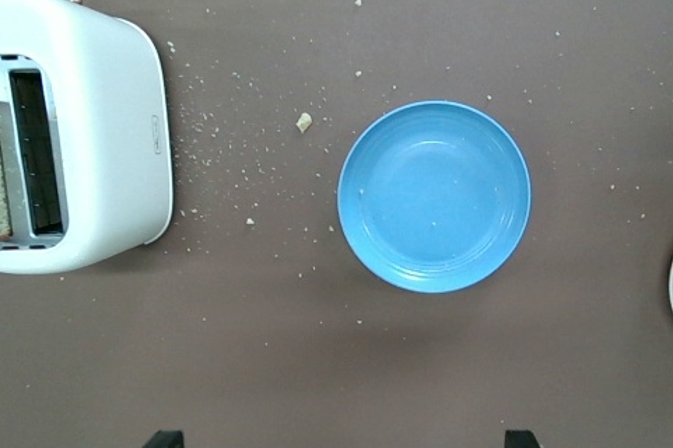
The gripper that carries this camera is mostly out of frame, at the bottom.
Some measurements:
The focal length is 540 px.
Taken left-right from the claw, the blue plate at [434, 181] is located 6.6 centimeters right.
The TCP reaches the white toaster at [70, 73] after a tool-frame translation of 22.7 centimeters left, 16.5 centimeters up and 26.1 centimeters forward.
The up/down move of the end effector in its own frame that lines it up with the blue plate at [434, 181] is 8.5 centimeters up.
